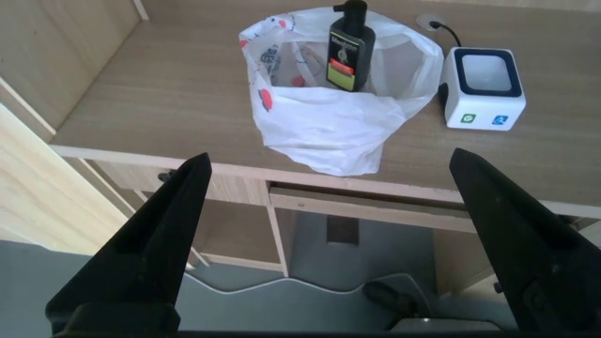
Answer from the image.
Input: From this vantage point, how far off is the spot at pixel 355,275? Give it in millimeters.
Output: 1017 mm
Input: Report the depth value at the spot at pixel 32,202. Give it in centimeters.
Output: 67.3 cm
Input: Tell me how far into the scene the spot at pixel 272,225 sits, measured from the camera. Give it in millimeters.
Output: 661 mm
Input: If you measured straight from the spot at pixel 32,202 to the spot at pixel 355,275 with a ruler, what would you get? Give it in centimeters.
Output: 87.0 cm
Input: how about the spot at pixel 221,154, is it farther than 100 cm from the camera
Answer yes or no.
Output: no
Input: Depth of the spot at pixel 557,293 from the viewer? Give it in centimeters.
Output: 7.6 cm
